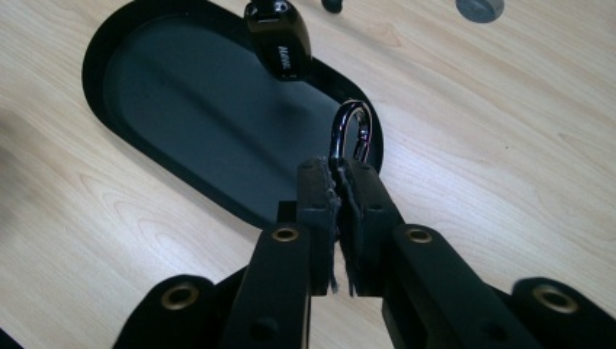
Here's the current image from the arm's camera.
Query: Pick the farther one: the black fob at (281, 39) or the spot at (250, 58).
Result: the spot at (250, 58)
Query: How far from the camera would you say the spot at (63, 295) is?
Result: 27.5 centimetres
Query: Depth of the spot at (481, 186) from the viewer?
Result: 28.5 centimetres
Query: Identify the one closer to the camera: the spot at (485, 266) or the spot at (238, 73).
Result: the spot at (485, 266)
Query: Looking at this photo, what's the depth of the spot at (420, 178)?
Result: 28.8 centimetres
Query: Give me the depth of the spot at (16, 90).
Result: 31.5 centimetres
